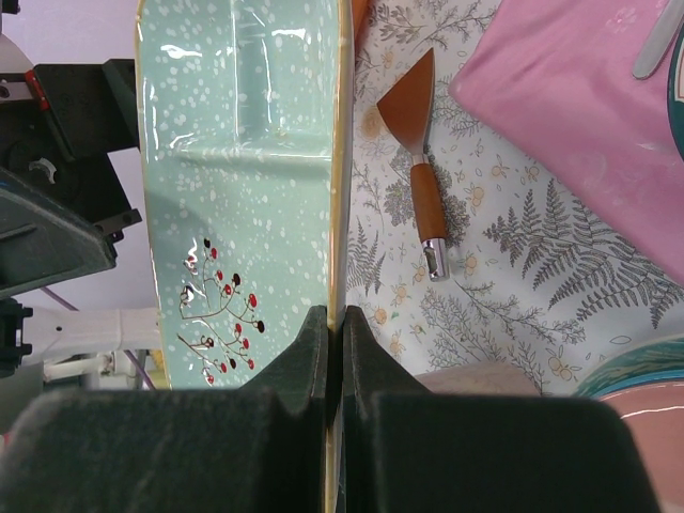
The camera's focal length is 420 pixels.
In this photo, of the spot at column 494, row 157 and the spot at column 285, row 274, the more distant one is the spot at column 494, row 157.
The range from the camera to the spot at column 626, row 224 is 25.4 cm.
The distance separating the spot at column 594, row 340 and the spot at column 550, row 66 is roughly 19.6 cm.
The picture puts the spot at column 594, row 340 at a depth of 28.1 cm.
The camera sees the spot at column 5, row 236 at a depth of 17.1 cm.
